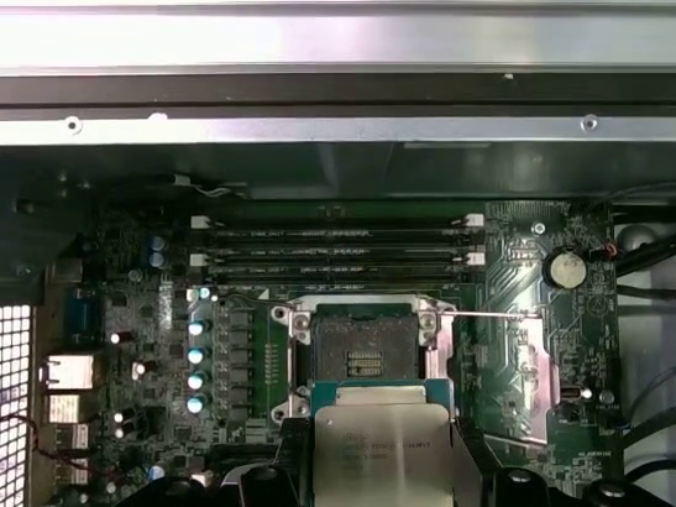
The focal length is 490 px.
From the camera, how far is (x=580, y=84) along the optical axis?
0.127 metres

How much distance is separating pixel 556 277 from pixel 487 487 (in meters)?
0.182

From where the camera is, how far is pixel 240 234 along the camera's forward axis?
276mm

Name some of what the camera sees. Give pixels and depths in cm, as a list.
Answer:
- cpu (382, 469): 15.0 cm

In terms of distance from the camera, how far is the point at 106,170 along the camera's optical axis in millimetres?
208

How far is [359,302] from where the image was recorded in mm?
273

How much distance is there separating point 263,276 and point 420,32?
0.177 m

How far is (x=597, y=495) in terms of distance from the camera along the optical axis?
0.103 metres

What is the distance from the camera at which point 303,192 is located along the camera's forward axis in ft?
0.868

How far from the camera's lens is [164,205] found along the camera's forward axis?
281 millimetres

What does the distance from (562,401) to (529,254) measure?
83mm

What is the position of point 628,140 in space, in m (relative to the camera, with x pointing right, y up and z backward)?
(0.077, 0.030, -0.127)

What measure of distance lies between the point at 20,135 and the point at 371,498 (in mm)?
143

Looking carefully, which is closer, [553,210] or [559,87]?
[559,87]

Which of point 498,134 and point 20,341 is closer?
point 498,134

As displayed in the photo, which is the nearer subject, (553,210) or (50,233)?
(50,233)

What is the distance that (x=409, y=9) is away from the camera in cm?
30.3

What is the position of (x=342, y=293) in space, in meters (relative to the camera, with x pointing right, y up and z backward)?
(0.003, -0.022, -0.274)
